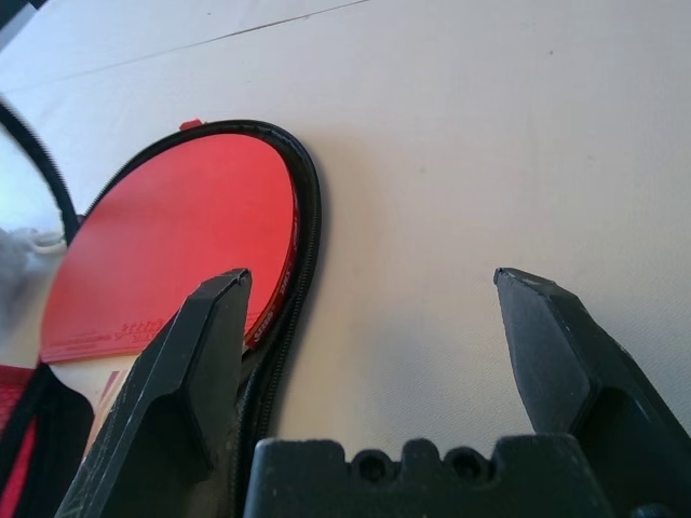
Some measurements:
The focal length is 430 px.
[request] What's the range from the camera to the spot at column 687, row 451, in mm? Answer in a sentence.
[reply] The estimated depth of the spot at column 687, row 451 from the camera is 62 millimetres.
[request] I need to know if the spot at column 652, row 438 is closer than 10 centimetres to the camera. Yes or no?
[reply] Yes
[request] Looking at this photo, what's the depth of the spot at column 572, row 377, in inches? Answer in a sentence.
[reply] The depth of the spot at column 572, row 377 is 3.1 inches.
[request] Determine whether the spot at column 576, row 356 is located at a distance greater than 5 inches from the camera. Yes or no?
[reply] No
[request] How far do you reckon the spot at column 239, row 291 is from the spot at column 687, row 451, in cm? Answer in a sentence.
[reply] The segment joining the spot at column 239, row 291 and the spot at column 687, row 451 has a length of 9.4 centimetres.
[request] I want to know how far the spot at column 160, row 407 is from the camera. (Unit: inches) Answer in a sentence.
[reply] From the viewpoint of this photo, the spot at column 160, row 407 is 2.9 inches away.
